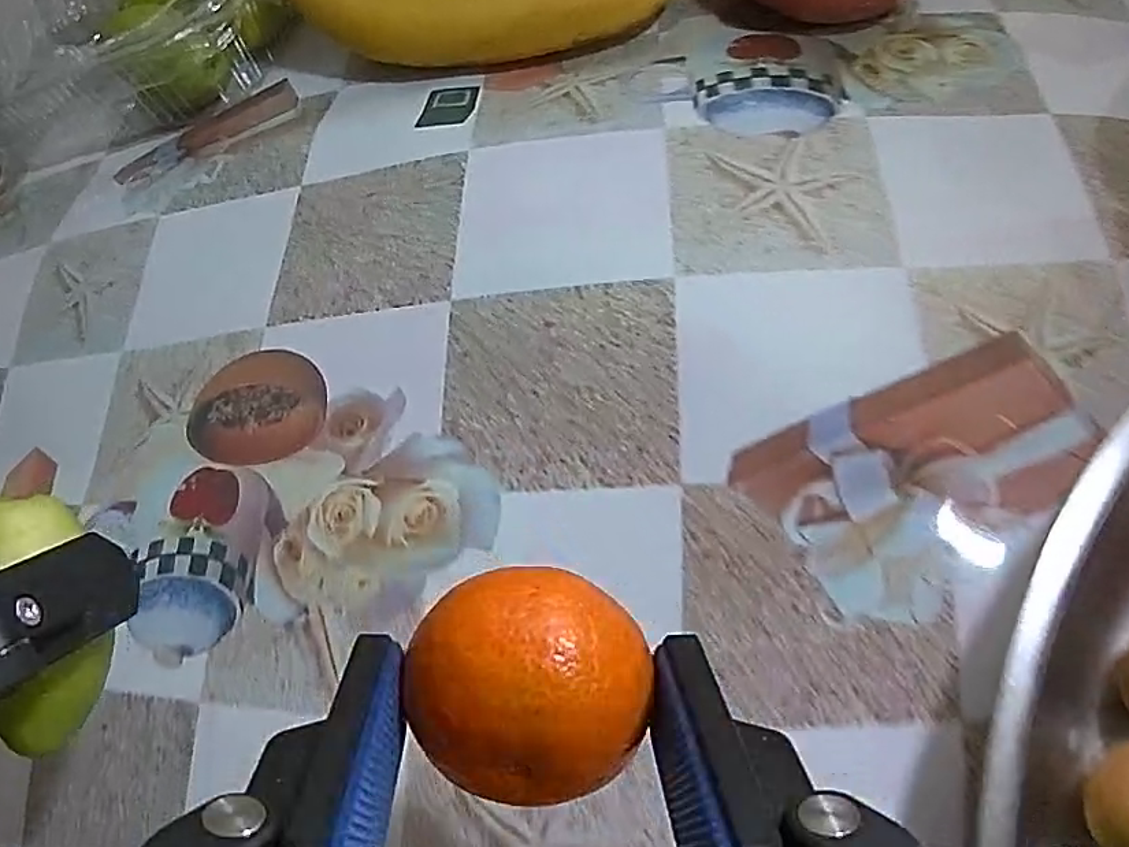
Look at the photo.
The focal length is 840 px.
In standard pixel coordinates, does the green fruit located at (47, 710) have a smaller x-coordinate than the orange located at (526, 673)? yes
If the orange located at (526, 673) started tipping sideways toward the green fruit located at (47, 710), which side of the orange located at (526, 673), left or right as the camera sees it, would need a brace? left
